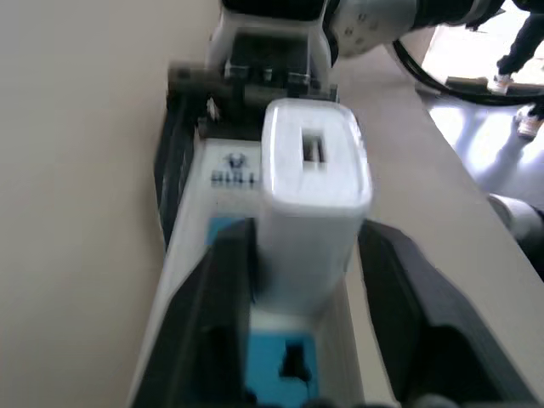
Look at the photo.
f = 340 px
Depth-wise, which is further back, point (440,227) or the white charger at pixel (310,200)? Point (440,227).
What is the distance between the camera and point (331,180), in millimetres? About 78mm.
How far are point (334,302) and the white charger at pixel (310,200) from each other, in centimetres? About 4cm.
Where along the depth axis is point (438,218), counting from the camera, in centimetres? About 19cm.
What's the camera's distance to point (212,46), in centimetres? About 18cm.
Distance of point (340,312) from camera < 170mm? Yep.
